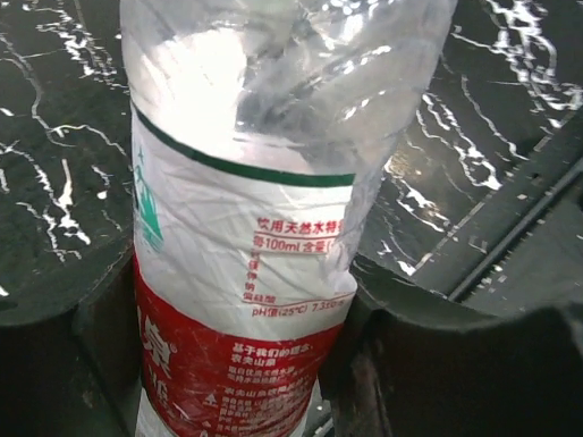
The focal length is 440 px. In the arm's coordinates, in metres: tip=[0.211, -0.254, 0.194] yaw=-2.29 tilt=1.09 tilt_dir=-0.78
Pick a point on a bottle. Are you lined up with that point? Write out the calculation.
Bottle: at (286, 16)
Going straight down, the gripper lands at: (230, 226)
Gap right in the image ≈ -0.003 m
Gap up in the image ≈ 0.023 m
Image right, in the arm's axes = (cos(yaw), sin(yaw)) = (cos(-2.29), sin(-2.29)) = (-0.659, -0.752)
Image up, in the arm's axes = (-sin(yaw), cos(yaw)) = (0.752, -0.659)
Move = gap right × image right + gap up × image up = -0.003 × (-0.659, -0.752) + 0.023 × (0.752, -0.659) = (0.019, -0.013) m
Target = tip + move = (0.211, -0.254) + (0.019, -0.013) = (0.230, -0.267) m
Length of the move = √(0.019² + (-0.013)²) = 0.023 m
Lined up (within 0.02 m)? 0.023 ≥ 0.02, so no
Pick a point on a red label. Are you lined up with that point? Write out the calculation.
Red label: at (213, 383)
Going straight down, the gripper lands at: (230, 226)
Gap right in the image ≈ -0.009 m
Gap up in the image ≈ -0.036 m
Image right, in the arm's axes = (cos(yaw), sin(yaw)) = (cos(-2.29), sin(-2.29)) = (-0.659, -0.752)
Image up, in the arm's axes = (-sin(yaw), cos(yaw)) = (0.752, -0.659)
Move = gap right × image right + gap up × image up = -0.009 × (-0.659, -0.752) + (-0.036) × (0.752, -0.659) = (-0.021, 0.030) m
Target = tip + move = (0.211, -0.254) + (-0.021, 0.030) = (0.190, -0.224) m
Length of the move = √((-0.021)² + 0.030²) = 0.037 m
Lined up (within 0.02 m)? 0.037 ≥ 0.02, so no
